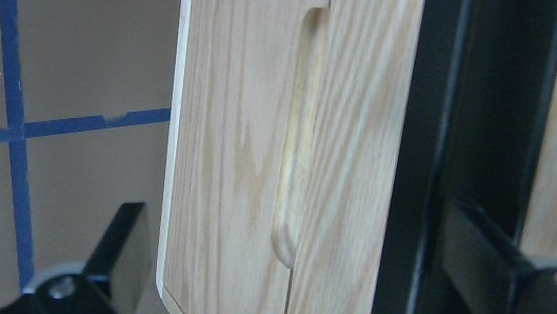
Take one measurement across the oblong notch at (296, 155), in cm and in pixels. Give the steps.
Actual size ≈ 12.2 cm
Endpoints: (281, 261), (318, 7)
Size in the image = √((318 - 281)² + (261 - 7)²) = 257 px
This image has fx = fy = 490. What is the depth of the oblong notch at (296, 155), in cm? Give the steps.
Depth = focal length · actual size / size in the image = 490 · 12.2 / 257 = 23.3 cm
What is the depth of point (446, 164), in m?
0.135
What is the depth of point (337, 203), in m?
0.204
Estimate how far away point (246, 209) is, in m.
0.265
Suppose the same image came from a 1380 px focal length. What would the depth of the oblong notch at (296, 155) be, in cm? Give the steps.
Depth = focal length · actual size / size in the image = 1380 · 12.2 / 257 = 65.5 cm
